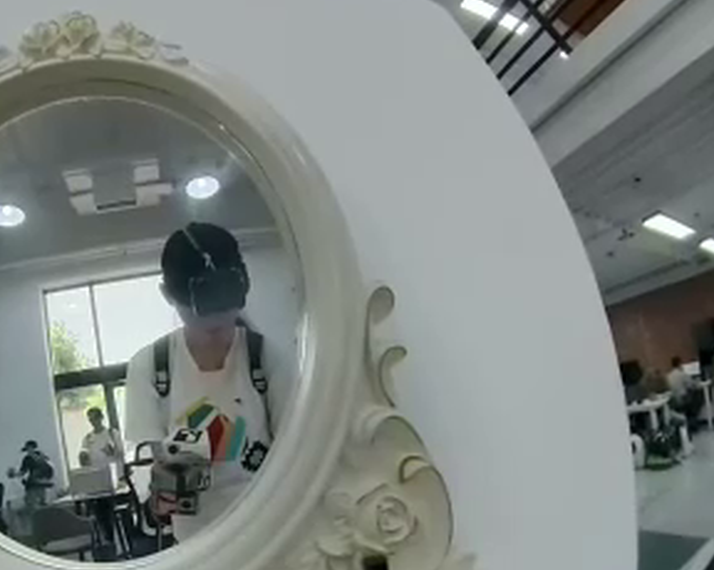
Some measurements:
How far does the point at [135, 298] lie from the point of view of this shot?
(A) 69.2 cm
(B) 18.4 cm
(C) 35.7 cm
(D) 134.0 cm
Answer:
C
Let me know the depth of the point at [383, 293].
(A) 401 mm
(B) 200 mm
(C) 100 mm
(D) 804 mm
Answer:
A
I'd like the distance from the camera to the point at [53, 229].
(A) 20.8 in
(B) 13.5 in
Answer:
B
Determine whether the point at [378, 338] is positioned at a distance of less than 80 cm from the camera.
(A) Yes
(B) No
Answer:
A
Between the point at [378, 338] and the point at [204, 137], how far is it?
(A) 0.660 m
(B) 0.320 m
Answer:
B
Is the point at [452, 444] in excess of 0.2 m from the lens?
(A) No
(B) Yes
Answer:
B
